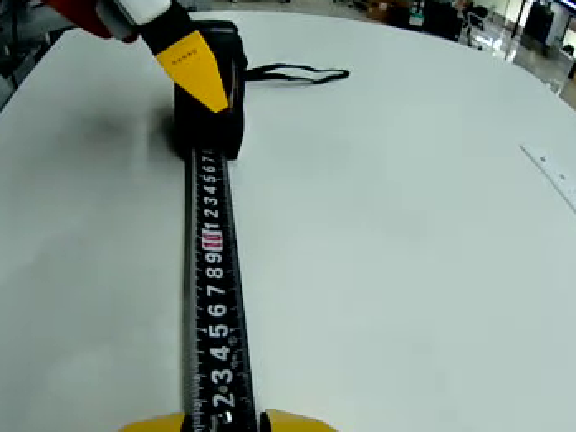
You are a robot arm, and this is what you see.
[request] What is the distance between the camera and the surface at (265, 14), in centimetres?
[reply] 57.3 centimetres
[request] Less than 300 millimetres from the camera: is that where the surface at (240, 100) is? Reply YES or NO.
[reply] YES
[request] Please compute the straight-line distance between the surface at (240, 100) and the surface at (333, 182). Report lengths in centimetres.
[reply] 8.3 centimetres
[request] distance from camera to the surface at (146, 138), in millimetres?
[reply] 247 millimetres
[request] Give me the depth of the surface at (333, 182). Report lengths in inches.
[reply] 9.4 inches
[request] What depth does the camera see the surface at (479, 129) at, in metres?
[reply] 0.363 metres
